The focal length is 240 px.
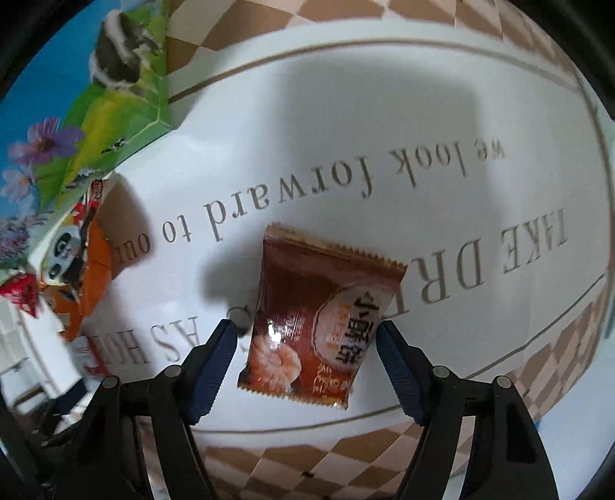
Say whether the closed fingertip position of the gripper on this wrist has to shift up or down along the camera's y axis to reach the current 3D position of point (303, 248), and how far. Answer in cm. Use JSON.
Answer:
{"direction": "up", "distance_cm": 4.2}

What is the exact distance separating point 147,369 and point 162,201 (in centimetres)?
11.8

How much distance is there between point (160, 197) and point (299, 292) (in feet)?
0.287

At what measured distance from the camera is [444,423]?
0.042m

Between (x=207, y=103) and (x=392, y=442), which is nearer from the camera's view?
(x=207, y=103)

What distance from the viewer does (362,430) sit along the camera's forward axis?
136mm

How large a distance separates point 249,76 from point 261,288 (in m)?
0.107

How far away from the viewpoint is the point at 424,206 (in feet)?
0.335

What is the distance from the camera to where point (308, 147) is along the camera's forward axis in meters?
0.099

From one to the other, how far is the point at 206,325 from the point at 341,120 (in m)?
0.126

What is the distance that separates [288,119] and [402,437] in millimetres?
231

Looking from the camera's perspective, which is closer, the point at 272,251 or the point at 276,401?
the point at 272,251

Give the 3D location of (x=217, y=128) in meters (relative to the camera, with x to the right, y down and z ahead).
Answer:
(-0.043, -0.065, 0.097)

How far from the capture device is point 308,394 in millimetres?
108

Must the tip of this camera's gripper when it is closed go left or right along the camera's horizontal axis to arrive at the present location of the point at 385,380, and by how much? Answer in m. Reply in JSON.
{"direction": "right", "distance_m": 0.047}

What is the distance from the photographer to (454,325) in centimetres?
11.5

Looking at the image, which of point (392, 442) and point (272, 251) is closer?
point (272, 251)

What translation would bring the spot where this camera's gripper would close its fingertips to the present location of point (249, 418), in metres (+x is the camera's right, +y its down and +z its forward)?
(-0.040, 0.072, 0.006)

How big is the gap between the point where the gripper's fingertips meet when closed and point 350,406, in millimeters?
63

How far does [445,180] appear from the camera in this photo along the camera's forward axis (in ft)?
0.324

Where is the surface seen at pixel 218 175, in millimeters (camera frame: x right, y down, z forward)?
(-41, -41, 103)

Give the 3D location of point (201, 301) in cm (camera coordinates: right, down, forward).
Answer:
(-5.5, 2.1, 11.7)

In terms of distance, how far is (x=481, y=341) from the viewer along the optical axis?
11.8cm

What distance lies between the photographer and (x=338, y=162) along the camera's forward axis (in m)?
0.100

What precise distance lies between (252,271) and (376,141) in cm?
8.6
